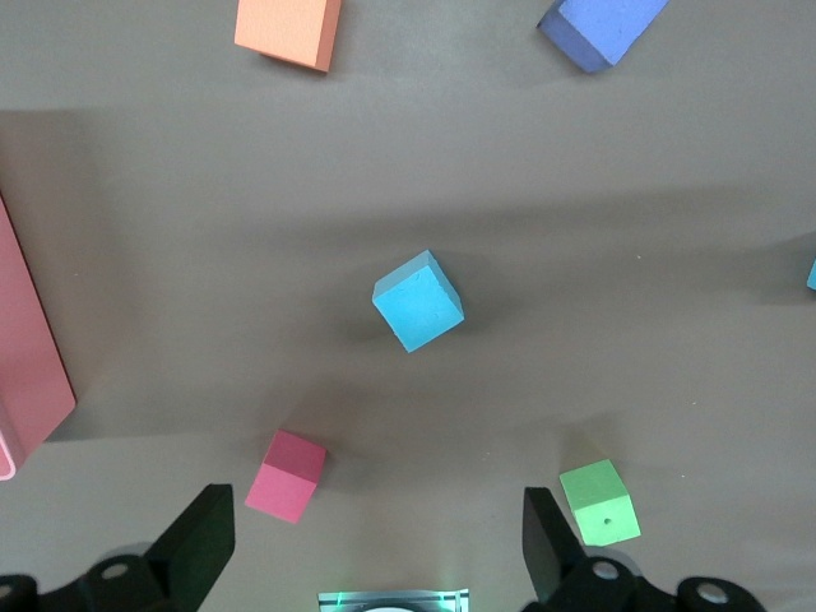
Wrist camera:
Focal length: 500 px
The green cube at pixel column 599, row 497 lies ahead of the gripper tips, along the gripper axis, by 338 mm.
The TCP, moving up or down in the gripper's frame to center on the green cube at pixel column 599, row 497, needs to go 164 mm down.
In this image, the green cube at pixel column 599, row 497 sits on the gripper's right.
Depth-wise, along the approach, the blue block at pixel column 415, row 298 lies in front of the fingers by 267 mm.
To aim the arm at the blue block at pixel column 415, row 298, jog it 12 mm to the right and 50 mm up.
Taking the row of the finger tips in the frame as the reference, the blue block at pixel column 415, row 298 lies above it.
